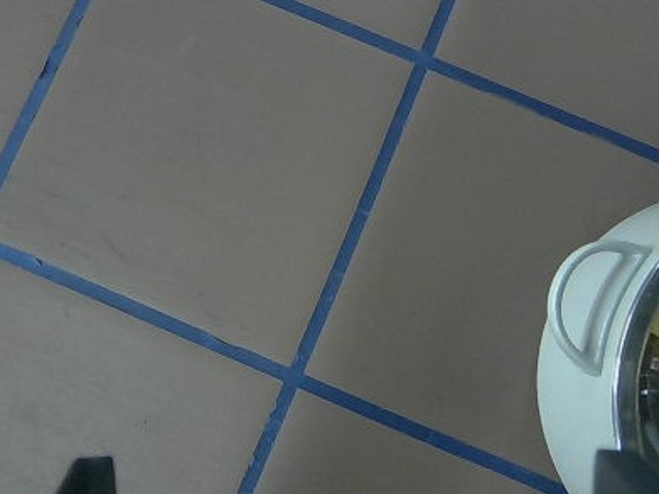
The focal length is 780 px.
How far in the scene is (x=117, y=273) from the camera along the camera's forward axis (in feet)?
1.731

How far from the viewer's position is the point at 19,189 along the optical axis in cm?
52.7

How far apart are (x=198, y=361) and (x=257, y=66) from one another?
0.683ft

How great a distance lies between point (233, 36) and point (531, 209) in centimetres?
24.2

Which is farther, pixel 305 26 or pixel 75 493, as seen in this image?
pixel 305 26

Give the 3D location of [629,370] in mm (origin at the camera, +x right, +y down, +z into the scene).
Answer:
(153, 62, 413)

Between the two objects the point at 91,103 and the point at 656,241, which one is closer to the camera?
the point at 656,241

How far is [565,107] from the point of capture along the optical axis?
1.812 ft

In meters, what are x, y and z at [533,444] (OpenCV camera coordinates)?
(0.135, 0.130, 0.536)

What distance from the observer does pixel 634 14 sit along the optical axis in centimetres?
55.9

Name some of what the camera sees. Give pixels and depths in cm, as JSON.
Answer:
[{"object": "pot", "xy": [595, 332], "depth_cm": 43.1}]

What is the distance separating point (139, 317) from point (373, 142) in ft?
0.658

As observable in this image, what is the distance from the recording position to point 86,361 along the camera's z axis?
1.715 feet

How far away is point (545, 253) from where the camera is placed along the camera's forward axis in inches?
21.46

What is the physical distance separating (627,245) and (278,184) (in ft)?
0.745

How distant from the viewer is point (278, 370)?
0.530 meters

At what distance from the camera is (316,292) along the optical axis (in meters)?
0.534
